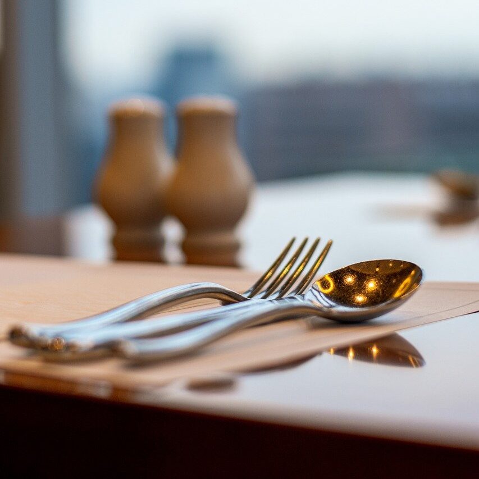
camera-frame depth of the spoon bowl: 49.6 centimeters
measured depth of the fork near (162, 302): 45.6 centimeters
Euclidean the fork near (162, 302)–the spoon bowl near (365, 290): 9.7 centimeters
